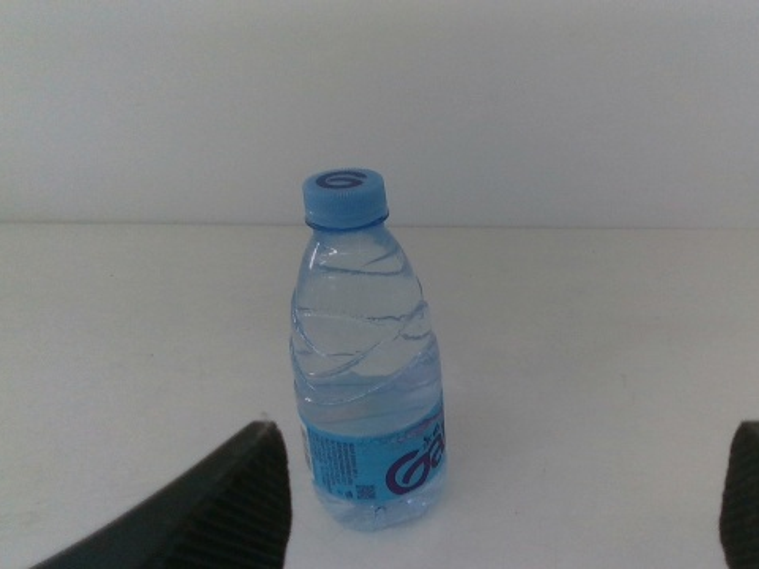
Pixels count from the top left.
Report the depth value at the bottle.
Answer:
About 287 millimetres
Left or right: which way must the jaws travel to line up with the bottle?
Answer:
Left
